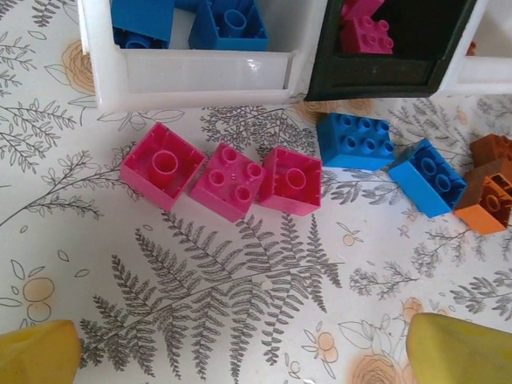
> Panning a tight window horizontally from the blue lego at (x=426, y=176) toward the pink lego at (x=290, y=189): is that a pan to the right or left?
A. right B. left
B
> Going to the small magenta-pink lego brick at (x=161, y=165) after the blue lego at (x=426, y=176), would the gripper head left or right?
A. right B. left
B
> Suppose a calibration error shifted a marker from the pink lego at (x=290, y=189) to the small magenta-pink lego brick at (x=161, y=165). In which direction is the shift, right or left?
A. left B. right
A
